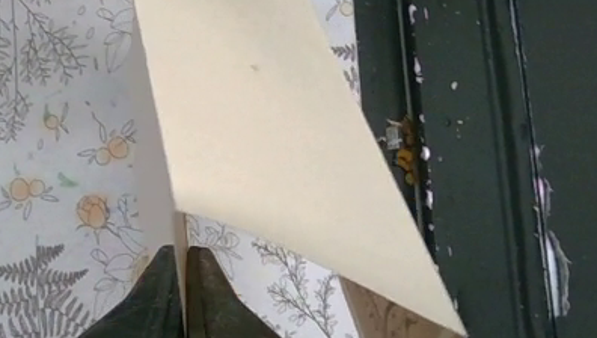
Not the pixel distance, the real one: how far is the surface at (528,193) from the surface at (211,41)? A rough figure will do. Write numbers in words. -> twelve inches
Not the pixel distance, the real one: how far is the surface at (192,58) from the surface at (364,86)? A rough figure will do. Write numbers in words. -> eleven inches
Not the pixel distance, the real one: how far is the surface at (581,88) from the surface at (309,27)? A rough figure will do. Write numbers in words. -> eleven inches
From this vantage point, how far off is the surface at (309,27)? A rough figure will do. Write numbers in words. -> six inches
